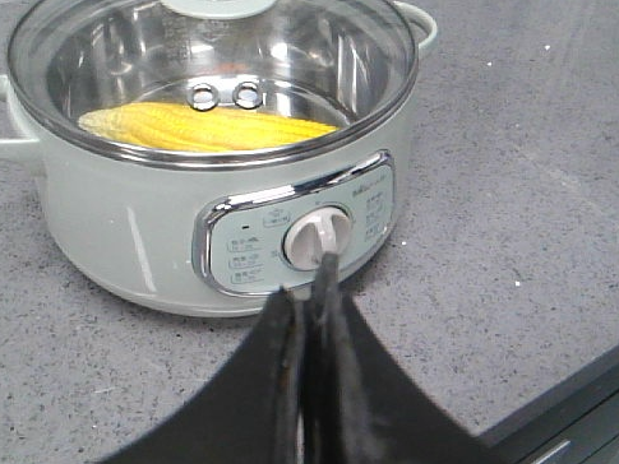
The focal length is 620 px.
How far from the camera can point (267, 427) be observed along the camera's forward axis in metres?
0.072

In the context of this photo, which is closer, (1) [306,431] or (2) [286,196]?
(1) [306,431]

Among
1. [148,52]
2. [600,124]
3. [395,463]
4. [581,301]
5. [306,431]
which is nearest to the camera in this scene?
[395,463]

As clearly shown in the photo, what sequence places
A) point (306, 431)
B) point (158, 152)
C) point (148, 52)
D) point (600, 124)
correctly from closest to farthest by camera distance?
point (306, 431)
point (158, 152)
point (148, 52)
point (600, 124)

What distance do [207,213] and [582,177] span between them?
330 mm

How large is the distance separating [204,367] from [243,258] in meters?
0.083

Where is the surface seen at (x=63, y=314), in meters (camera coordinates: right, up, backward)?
(-0.151, -0.050, -0.392)

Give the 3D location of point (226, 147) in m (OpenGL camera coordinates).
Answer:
(-0.049, 0.050, -0.370)

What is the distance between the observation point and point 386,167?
338 millimetres

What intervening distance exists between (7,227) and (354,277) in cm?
24.4

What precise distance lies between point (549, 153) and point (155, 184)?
1.159 ft

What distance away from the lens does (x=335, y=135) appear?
0.308 meters

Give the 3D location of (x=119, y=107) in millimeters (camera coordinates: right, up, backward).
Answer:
(-121, 79, -397)

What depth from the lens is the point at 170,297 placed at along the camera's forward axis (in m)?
0.351

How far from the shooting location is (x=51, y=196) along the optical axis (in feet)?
1.142

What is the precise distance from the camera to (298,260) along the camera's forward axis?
32.8 centimetres

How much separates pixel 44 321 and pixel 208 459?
357mm

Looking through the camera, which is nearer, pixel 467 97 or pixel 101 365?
pixel 101 365

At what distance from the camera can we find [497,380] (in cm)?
36.7

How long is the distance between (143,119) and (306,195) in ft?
0.449

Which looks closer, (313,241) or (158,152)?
(158,152)

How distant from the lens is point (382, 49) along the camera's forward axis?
0.387 m

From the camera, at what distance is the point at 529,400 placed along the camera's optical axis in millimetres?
358
